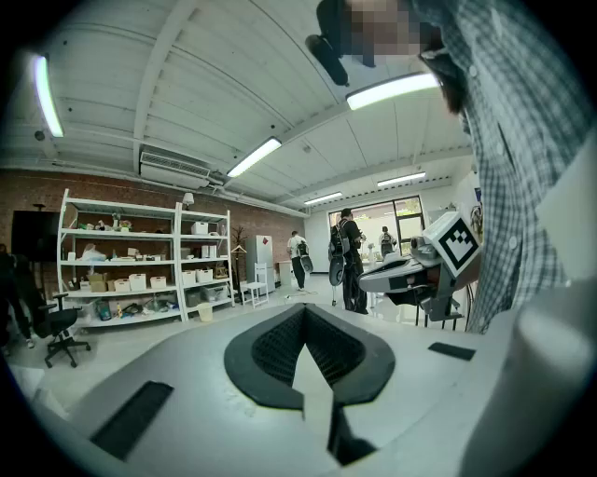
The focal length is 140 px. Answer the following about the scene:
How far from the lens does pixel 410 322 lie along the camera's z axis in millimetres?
1392

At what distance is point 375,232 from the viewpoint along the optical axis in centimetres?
474.4

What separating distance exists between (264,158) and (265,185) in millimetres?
1185

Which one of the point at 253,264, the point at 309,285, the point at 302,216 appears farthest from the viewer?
the point at 302,216

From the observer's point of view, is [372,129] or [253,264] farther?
[253,264]

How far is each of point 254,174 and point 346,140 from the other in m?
2.089

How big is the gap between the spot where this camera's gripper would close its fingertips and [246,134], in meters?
2.522

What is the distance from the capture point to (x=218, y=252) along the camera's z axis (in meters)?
2.933

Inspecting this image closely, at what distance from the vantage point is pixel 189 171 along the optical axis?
2.021m

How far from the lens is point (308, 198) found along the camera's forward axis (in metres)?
4.880

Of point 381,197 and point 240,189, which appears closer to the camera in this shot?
point 240,189

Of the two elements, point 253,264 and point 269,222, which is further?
point 269,222

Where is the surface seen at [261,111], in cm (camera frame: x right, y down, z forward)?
(-53.0, -165.7, 144.2)

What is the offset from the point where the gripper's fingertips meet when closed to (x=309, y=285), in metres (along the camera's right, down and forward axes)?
(0.198, 1.367, 3.965)

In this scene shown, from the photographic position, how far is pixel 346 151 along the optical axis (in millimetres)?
2421

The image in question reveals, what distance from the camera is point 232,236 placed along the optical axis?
3.351 meters

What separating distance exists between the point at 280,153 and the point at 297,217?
354.7 centimetres

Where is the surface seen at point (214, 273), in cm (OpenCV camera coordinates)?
(-178.4, 72.1, 255.1)

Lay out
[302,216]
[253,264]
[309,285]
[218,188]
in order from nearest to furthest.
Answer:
[218,188] → [253,264] → [309,285] → [302,216]

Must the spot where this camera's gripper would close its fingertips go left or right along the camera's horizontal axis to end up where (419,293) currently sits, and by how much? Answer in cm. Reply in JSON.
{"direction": "right", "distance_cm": 21.6}

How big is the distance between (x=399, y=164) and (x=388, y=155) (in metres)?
0.381

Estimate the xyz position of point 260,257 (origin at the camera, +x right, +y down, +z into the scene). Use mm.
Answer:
(-1020, 485, 3377)

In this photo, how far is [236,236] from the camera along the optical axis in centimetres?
342.5

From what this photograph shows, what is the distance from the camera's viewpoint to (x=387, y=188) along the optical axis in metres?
4.292

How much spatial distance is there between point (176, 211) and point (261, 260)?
6.893 ft

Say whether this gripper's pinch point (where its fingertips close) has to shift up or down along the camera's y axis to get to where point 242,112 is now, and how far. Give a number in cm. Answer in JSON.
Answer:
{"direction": "up", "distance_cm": 169.5}

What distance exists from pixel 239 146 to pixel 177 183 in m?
1.515
